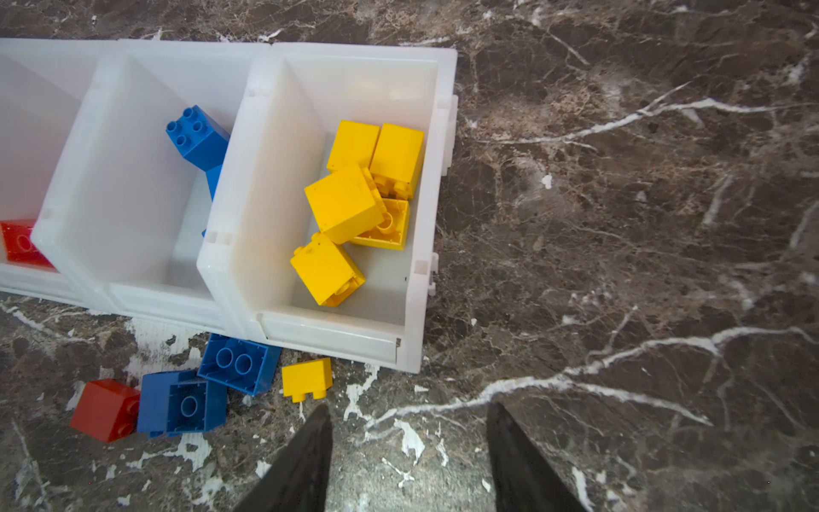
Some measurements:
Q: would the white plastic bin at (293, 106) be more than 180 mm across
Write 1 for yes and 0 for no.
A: 0
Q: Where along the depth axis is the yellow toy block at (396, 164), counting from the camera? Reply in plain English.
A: Approximately 208 mm.
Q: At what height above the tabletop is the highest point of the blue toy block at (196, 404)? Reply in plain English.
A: It reaches 24 mm.
